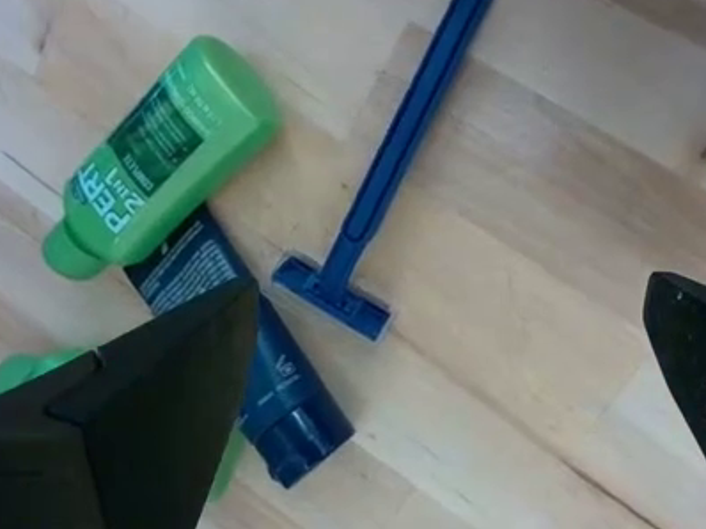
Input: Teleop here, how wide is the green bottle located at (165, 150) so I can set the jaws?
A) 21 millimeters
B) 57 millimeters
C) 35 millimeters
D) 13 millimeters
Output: C
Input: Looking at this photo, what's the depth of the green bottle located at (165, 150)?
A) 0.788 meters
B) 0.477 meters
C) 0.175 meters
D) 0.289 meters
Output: C
